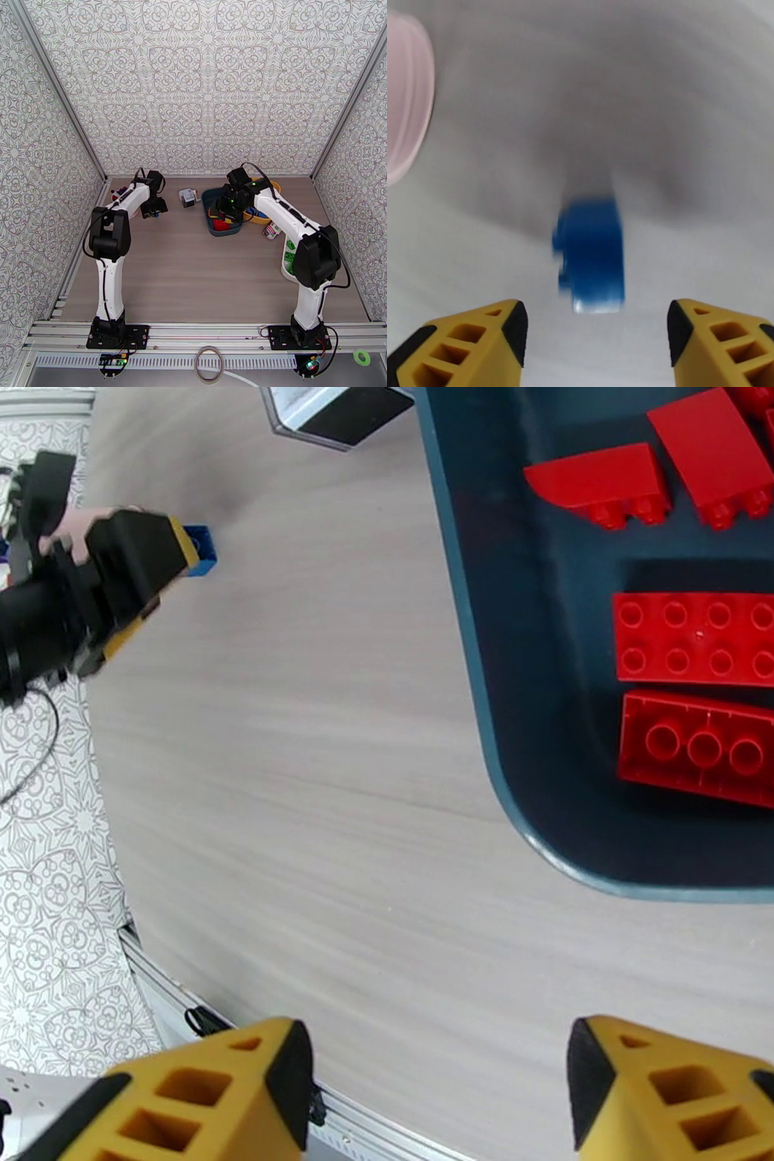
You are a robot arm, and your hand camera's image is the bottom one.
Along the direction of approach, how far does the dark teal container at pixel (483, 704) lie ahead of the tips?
99 millimeters.
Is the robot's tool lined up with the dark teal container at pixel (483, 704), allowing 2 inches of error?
Yep.
